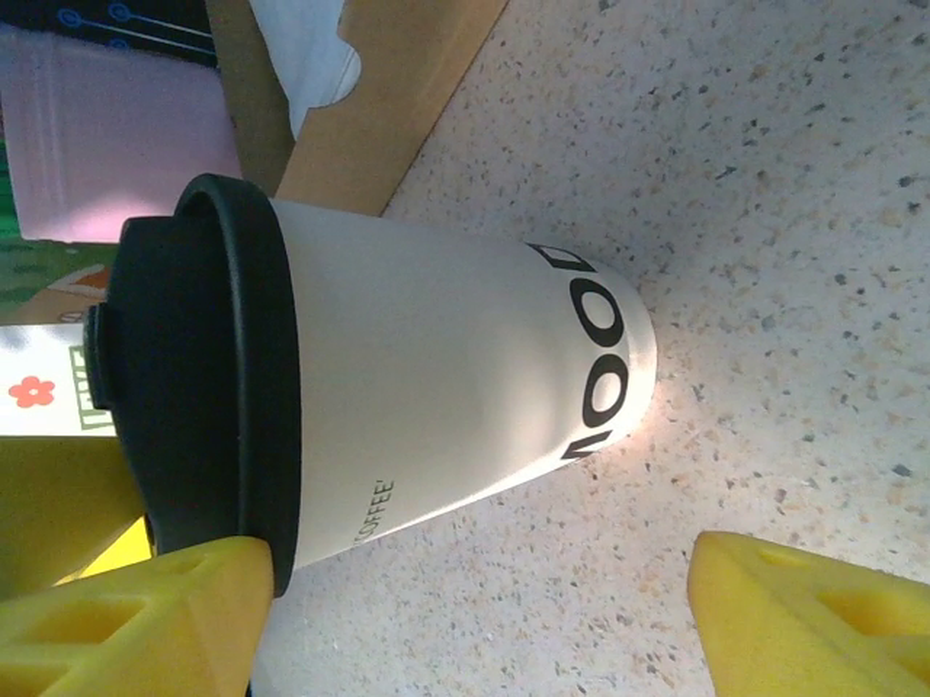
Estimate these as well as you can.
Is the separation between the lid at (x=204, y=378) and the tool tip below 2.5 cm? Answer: no
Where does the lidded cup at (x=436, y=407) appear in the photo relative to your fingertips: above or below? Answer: above
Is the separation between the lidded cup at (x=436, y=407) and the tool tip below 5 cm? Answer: yes
